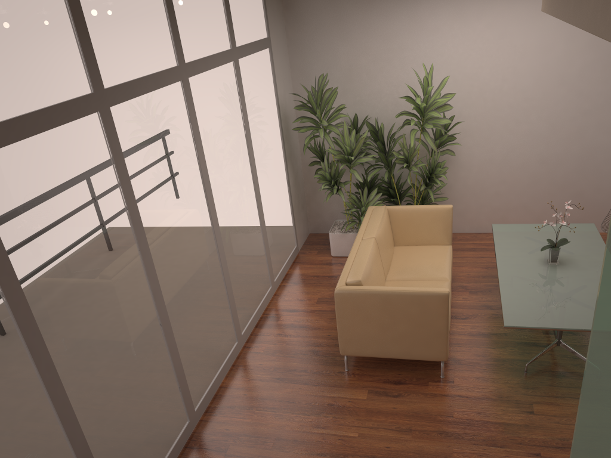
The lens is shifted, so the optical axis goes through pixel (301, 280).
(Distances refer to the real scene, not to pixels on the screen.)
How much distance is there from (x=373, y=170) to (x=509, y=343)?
2.44 metres

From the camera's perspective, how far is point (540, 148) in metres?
5.86

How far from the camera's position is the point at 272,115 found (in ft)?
18.3

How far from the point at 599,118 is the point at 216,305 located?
14.7 feet

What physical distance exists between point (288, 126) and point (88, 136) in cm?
361

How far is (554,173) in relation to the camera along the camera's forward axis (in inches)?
235

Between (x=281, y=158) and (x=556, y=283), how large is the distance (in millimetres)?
3137

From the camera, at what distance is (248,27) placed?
4898 mm

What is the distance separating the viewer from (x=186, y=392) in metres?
3.89

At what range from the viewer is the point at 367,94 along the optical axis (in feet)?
19.9

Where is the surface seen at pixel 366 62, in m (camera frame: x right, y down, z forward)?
(0.73, -2.44, 5.89)

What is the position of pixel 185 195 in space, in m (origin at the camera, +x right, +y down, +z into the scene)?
(-0.84, -0.62, 3.84)

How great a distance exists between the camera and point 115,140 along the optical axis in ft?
9.92

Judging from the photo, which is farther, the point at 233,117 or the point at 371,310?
the point at 233,117

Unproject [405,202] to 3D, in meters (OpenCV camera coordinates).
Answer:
(1.30, -0.97, 6.57)

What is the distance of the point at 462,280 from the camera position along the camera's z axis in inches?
218

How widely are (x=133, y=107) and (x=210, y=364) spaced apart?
6.77 ft

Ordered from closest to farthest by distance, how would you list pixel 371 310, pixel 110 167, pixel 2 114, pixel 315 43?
1. pixel 2 114
2. pixel 110 167
3. pixel 371 310
4. pixel 315 43

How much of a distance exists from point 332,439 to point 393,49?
13.9 ft

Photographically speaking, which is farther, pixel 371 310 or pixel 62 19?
pixel 371 310

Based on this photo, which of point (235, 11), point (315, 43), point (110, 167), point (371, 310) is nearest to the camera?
point (110, 167)

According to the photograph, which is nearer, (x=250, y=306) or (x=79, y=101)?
(x=79, y=101)

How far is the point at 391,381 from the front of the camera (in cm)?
427
